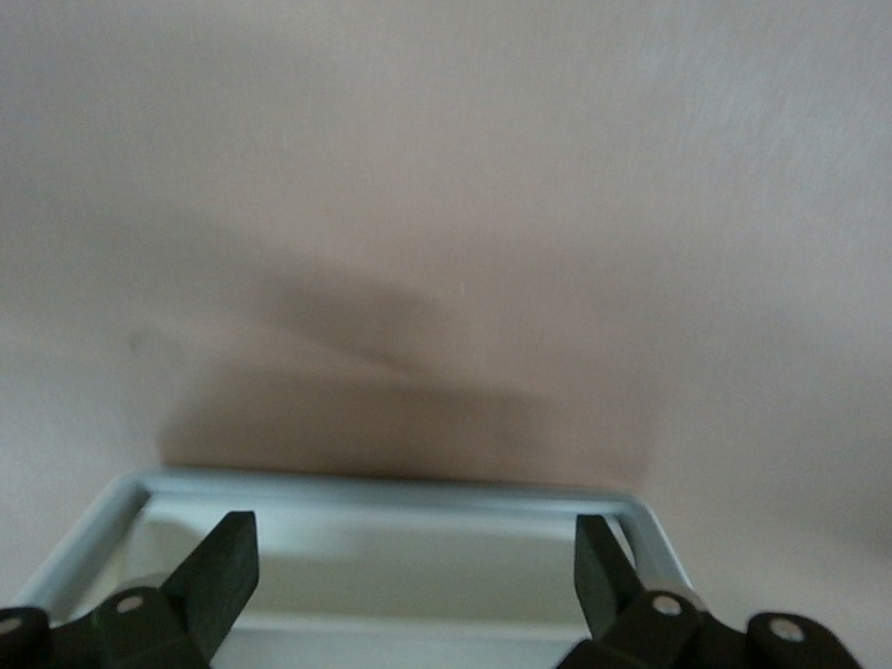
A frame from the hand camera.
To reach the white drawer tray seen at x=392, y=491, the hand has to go left.
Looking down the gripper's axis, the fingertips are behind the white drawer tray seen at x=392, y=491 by 122 millimeters.
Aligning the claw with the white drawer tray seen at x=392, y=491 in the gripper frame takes 21 millimeters left and 29 millimeters down.
